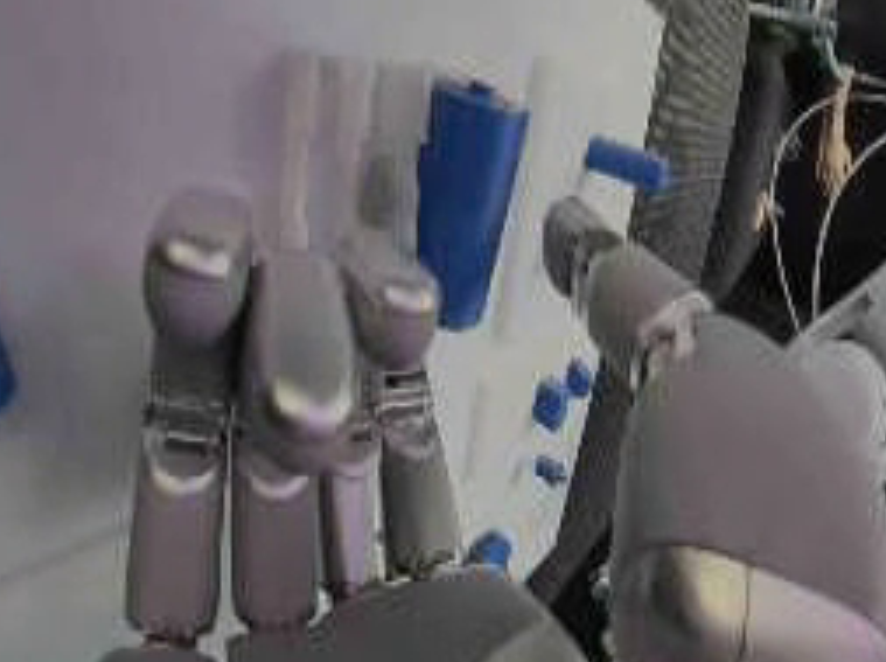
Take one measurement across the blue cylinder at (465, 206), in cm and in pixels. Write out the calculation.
Physical span ≈ 2.8 cm
Edge pixels: (421, 197), (510, 215)
Apparent span = sqrt((510 - 421)^2 + (215 - 197)^2) = 91 px
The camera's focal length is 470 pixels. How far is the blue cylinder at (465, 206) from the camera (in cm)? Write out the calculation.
Depth = focal length * physical span / apparent span = 470 * 2.8 / 91 = 14.5 cm
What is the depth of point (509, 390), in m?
0.257
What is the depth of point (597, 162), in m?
0.236
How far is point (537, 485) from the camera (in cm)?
33.8
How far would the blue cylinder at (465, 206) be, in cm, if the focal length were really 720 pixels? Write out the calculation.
Depth = focal length * physical span / apparent span = 720 * 2.8 / 91 = 22.2 cm
